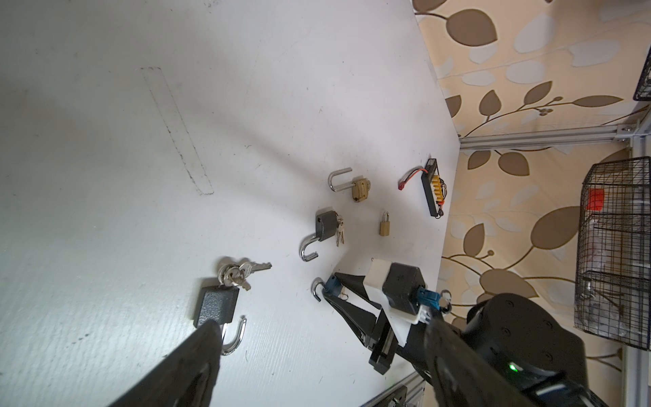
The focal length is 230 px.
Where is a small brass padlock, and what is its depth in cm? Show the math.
Location: (385, 225)
Edges: (384, 236), (385, 211)
Apparent span = sqrt((385 - 384)**2 + (236 - 211)**2) = 25 px
Actual span ~ 4.4 cm
Distance from the camera = focal length * actual span / apparent span = 230 * 4.4 / 25 = 40.5 cm
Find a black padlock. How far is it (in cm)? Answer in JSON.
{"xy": [216, 307], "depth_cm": 18.9}
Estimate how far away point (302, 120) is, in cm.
25.8
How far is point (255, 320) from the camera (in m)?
0.23
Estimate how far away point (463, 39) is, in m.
0.51
